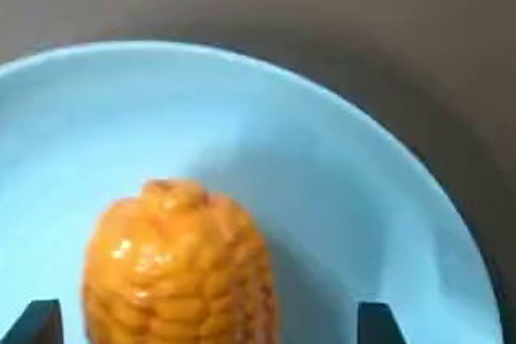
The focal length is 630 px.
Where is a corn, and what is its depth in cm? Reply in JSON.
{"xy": [179, 325], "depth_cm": 13.4}
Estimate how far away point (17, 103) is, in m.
0.166
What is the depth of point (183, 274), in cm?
13.4
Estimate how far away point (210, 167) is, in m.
0.171
